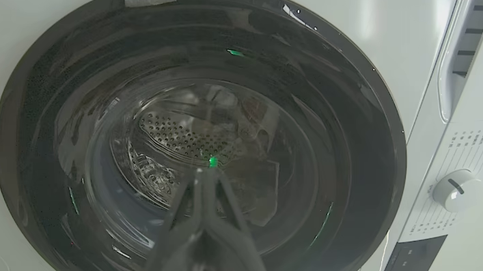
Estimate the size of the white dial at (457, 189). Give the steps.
True size ≈ 5.5 cm
Endpoints: (443, 207), (472, 174)
Size in the image = √((472 - 443)² + (207 - 174)²) = 44 px
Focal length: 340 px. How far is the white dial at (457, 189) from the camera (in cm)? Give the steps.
Depth = focal length · true size / size in the image = 340 · 5.5 / 44 = 42.5 cm
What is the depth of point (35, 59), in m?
0.346
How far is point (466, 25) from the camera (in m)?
0.340
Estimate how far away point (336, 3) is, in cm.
33.2
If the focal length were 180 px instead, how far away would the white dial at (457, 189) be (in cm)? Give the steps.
Depth = focal length · true size / size in the image = 180 · 5.5 / 44 = 22.5 cm
